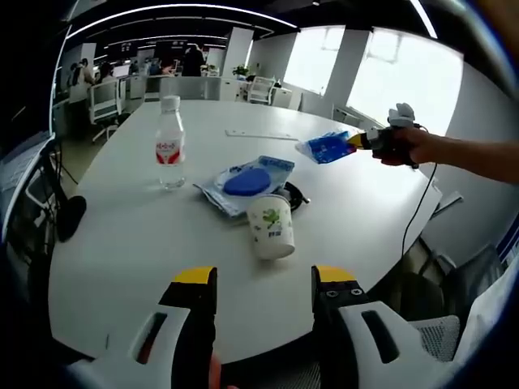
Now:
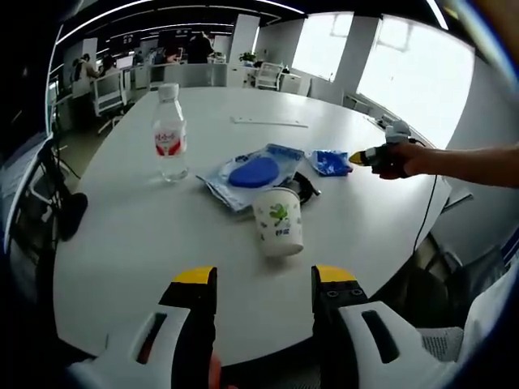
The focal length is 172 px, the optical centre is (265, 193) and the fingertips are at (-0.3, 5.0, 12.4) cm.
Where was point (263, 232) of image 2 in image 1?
[257, 234]
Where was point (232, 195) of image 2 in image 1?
[227, 202]
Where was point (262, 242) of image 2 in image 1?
[256, 244]
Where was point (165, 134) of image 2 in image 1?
[166, 143]
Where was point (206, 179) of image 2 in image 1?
[203, 187]
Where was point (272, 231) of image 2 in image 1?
[266, 234]
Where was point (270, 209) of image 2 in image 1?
[263, 213]
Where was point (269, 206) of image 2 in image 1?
[262, 210]
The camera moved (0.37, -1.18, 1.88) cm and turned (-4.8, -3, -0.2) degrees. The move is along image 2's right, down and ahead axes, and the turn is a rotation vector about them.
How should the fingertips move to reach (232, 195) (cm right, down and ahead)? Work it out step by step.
Same point in image 1: (227, 202)
Lens distortion: small
Corrected for the turn = (227, 202) rotated by (4.8, 3, 0.2) degrees = (236, 187)
Parallax in y = 187 - 195 = -8 px, too small to triangulate
Depth ≈ 27.2 cm
Right of the camera = (x - centre x) * depth / focal length = (232 - 265) * 27.2 / 172 = -5.2 cm
Down from the camera = (y - centre y) * depth / focal length = (195 - 193) * 27.2 / 172 = 0.3 cm
From the fingertips = (right, down, depth) - fingertips = (-5.2, 0.3, 27.2) - (-0.3, 5.0, 12.4) = (-4.9, -4.7, 14.8) cm
Between the fingers? no
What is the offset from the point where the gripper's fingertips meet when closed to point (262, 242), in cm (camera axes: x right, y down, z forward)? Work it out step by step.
Same point in image 1: (256, 244)
Lens distortion: small
Corrected for the turn = (256, 244) rotated by (4.8, 3, 0.2) degrees = (265, 229)
Parallax in y = 229 - 242 = -13 px
Pixels from centre = 229 - 193 = 36 px
Depth = (focal length * move down - pixels from centre * move ahead) / parallax = (172 * (-1.18) - 36 * 1.88) / (-13) = (-202.96 - 67.68) / (-13) = -270.64 / (-13) = 20.8 cm
Right of the camera ≈ -0.3 cm
Down from the camera ≈ 6.2 cm
From the fingertips = (right, down, depth) - fingertips = (-0.3, 6.2, 20.8) - (-0.3, 5.0, 12.4) = (0.0, 1.2, 8.4) cm
Between the fingers? no
